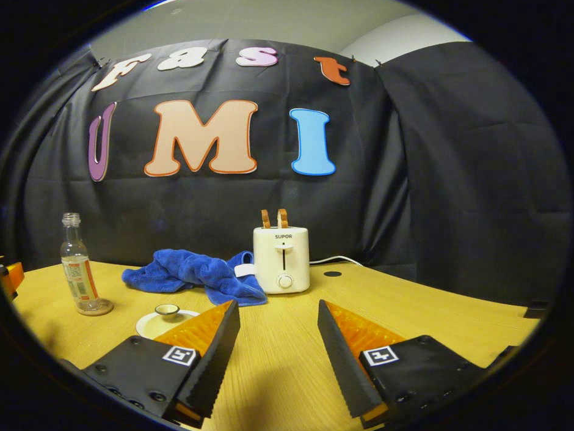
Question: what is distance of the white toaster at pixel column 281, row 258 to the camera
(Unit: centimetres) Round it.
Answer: About 43 centimetres from the camera.

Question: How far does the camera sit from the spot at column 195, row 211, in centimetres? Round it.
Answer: Close to 60 centimetres.

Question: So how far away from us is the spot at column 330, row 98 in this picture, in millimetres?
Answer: Approximately 724 millimetres.

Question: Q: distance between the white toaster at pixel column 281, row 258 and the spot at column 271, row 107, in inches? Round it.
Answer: Just about 25 inches.

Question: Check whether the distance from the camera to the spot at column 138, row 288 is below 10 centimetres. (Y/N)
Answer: N

